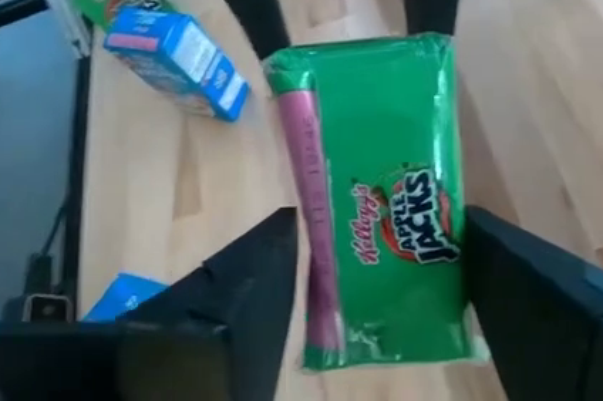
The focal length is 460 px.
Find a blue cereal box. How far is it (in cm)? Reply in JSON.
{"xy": [158, 40], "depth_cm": 36.7}
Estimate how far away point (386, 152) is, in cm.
9.6
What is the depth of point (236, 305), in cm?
6.4
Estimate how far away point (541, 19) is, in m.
0.433
